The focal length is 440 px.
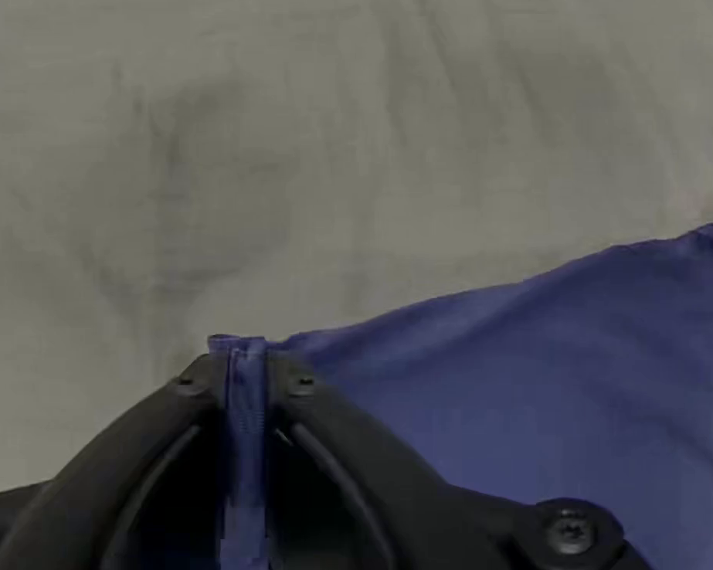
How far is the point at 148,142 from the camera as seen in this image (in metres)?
0.195

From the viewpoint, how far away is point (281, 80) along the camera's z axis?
223 mm

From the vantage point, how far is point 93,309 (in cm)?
17.0

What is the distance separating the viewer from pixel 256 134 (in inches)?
8.27

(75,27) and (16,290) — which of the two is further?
(75,27)

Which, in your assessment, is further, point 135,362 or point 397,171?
point 397,171

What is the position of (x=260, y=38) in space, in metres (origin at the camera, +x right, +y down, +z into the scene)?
(-0.053, -0.146, 0.228)

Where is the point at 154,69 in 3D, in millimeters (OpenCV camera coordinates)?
(-112, -120, 207)

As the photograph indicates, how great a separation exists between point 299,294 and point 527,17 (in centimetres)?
27.8

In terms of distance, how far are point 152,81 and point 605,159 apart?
0.943ft

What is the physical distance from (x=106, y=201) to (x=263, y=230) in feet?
0.257

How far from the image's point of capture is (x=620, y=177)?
0.259 metres

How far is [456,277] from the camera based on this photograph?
214mm

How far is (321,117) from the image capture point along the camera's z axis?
0.221m

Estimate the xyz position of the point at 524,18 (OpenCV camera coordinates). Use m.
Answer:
(0.143, -0.191, 0.287)

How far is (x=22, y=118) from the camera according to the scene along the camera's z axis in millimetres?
180

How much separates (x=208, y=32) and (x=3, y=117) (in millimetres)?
137

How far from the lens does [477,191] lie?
22.9 centimetres

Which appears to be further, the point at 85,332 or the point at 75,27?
the point at 75,27

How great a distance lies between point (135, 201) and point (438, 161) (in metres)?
0.158

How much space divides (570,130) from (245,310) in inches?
9.02
